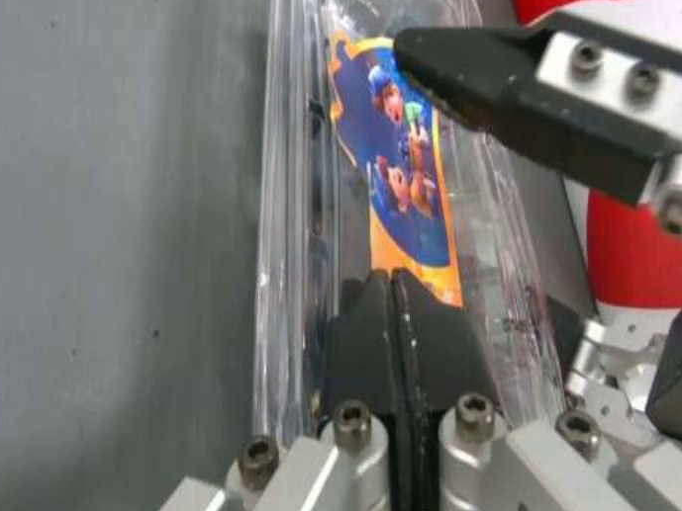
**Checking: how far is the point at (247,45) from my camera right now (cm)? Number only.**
16.9

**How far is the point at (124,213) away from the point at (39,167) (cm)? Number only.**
1.9

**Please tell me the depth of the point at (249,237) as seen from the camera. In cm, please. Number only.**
14.2

